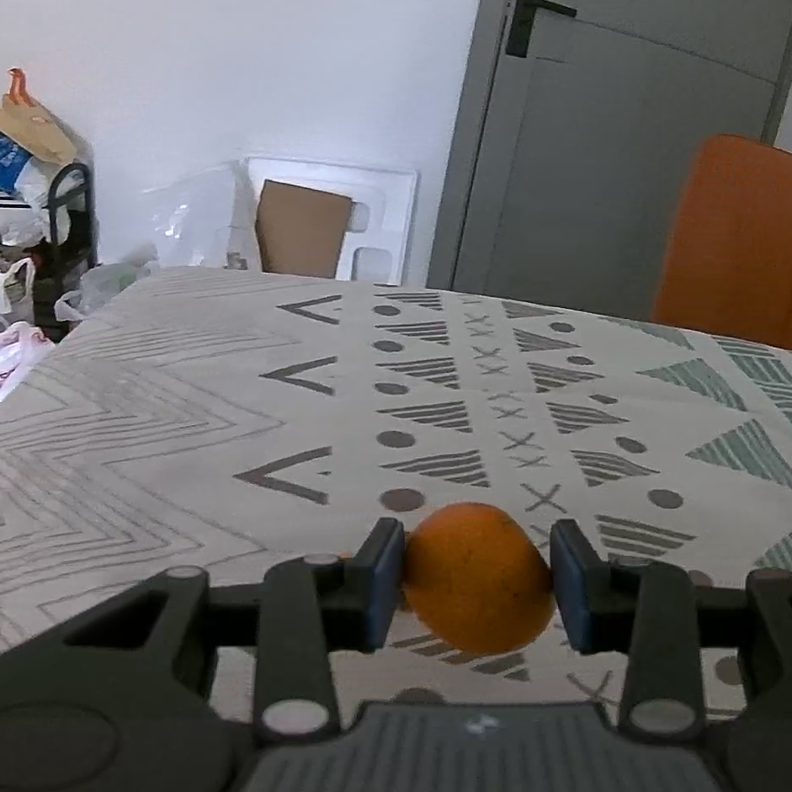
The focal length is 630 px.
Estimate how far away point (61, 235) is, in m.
1.35
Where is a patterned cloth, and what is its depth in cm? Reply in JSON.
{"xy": [231, 425], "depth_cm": 28.8}
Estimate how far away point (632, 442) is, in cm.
33.6
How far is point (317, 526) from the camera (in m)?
0.24
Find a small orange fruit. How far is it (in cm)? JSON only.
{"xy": [475, 577], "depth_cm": 13.1}
